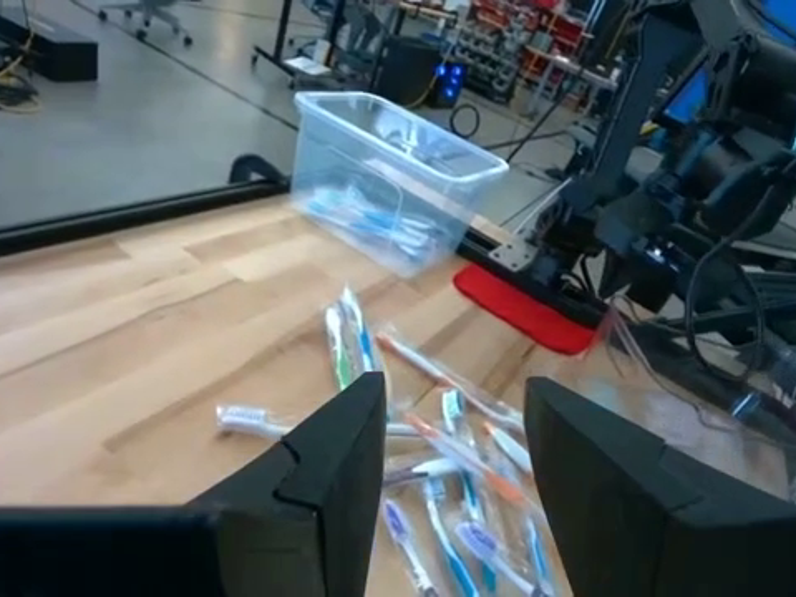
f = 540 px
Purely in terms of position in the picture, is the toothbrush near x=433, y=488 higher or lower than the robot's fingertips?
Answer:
lower
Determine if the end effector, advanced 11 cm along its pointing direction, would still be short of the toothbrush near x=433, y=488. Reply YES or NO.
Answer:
YES
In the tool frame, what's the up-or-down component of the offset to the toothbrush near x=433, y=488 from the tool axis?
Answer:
21.7 cm down
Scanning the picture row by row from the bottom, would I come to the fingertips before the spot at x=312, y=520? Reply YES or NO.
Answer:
NO
